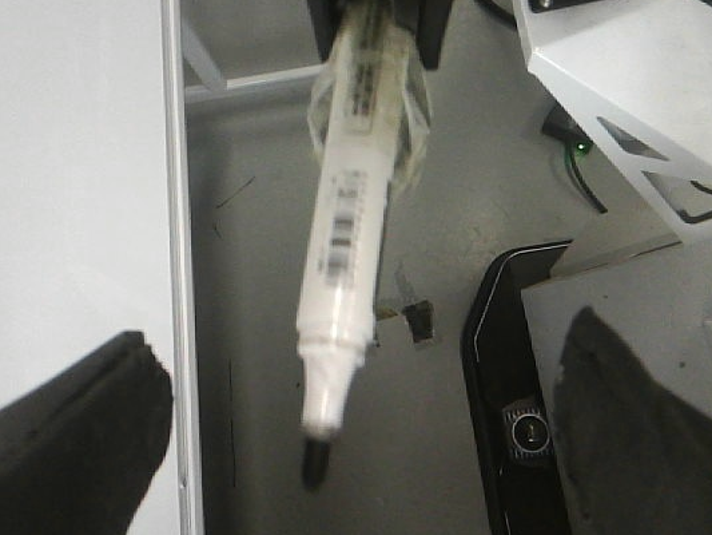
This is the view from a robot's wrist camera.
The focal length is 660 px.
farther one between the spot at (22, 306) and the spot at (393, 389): The spot at (393, 389).
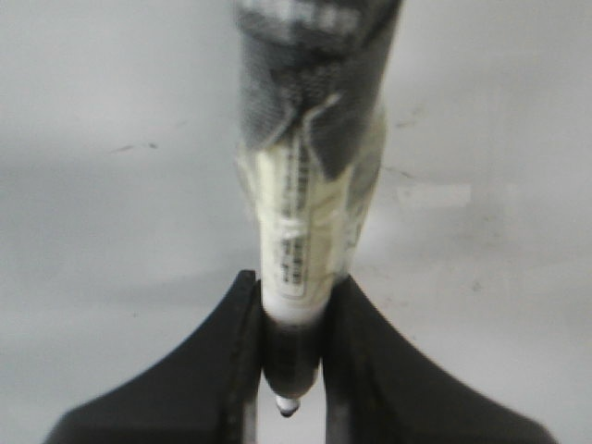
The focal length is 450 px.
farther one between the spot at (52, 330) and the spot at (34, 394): The spot at (34, 394).
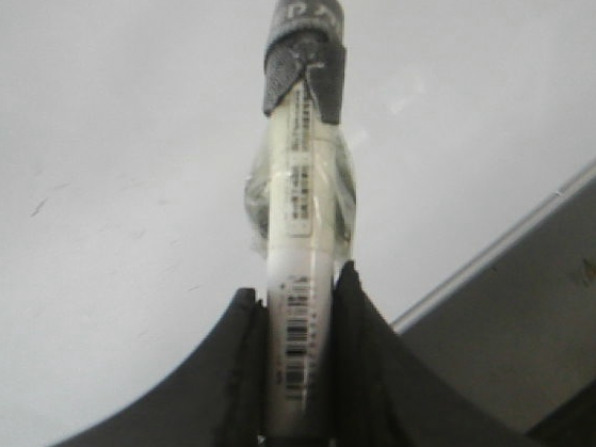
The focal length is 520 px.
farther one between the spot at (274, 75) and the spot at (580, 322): The spot at (580, 322).
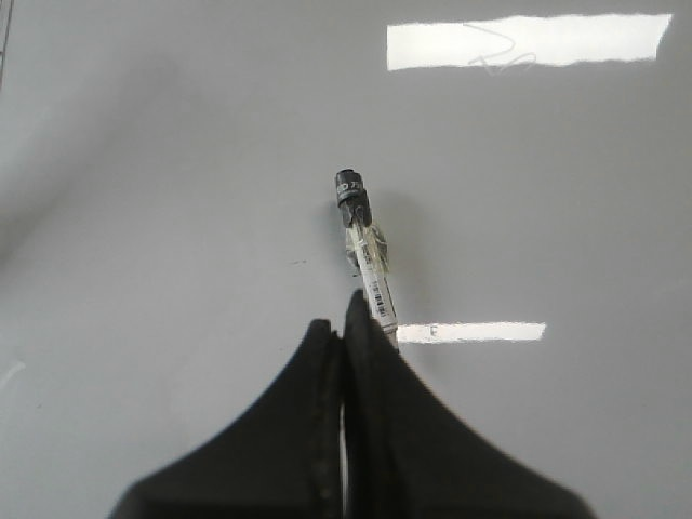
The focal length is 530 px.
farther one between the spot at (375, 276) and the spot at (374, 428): The spot at (375, 276).
